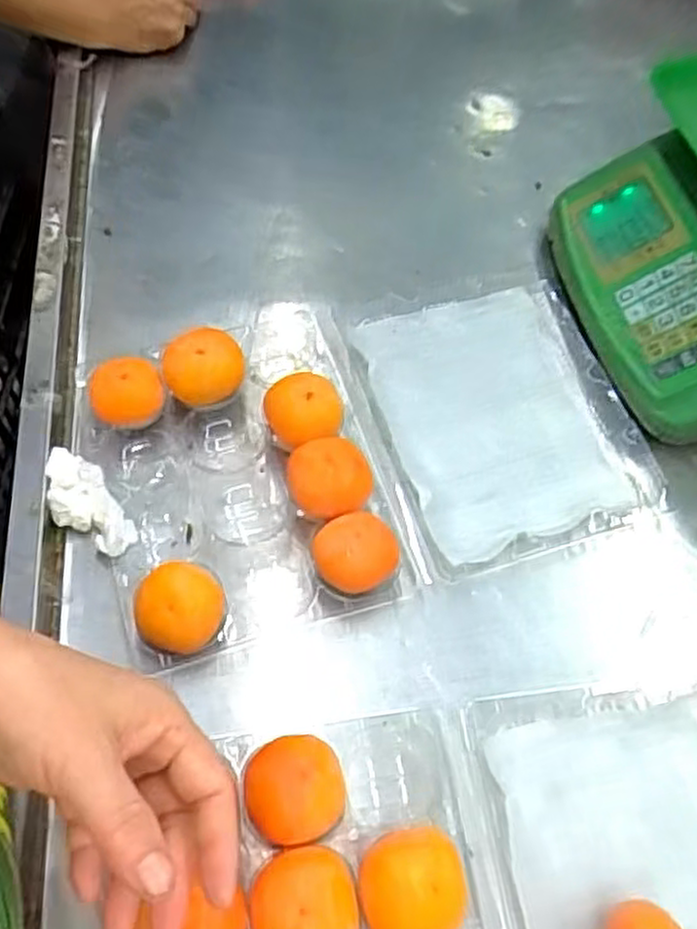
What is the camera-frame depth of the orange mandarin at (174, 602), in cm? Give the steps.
Opposite edges: (179, 560), (179, 656)
Physical size across the view ≈ 5.6 cm
Size in pixels = 656 - 560 = 96 px
Focal length ≈ 750 px
Distance = focal length * physical size / size in pixels = 750 * 5.6 / 96 = 43.8 cm
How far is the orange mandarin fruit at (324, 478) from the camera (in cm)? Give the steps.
Opposite edges: (286, 478), (373, 479)
Physical size across the view ≈ 5.5 cm
Size in pixels = sqrt((373 - 286)^2 + (479 - 478)^2) = 87 px
Distance = focal length * physical size / size in pixels = 750 * 5.5 / 87 = 47.4 cm
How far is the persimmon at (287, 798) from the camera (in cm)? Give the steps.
Opposite edges: (294, 734), (294, 847)
Physical size across the view ≈ 5.9 cm
Size in pixels = 847 - 734 = 113 px
Distance = focal length * physical size / size in pixels = 750 * 5.9 / 113 = 39.2 cm
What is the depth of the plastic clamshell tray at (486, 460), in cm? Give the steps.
Opposite edges: (109, 564), (632, 423)
Physical size across the view ≈ 35.9 cm
Size in pixels = sqrt((632 - 109)^2 + (564 - 423)^2) = 542 px
Distance = focal length * physical size / size in pixels = 750 * 35.9 / 542 = 49.7 cm
